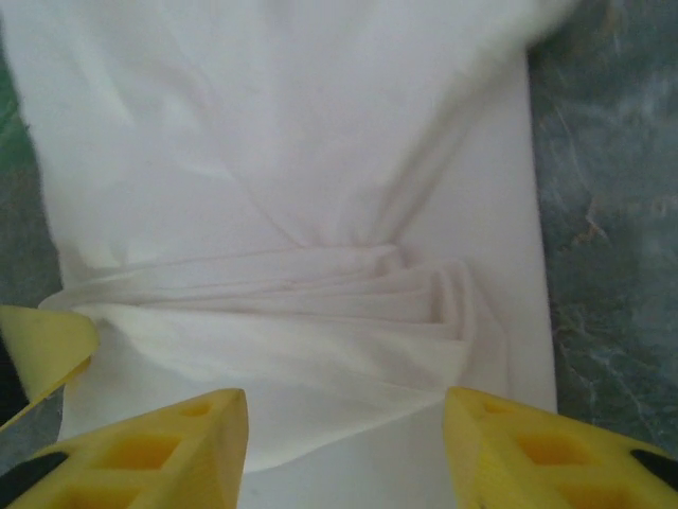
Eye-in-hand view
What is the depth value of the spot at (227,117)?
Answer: 0.168 meters, roughly.
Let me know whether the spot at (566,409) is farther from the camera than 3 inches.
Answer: yes
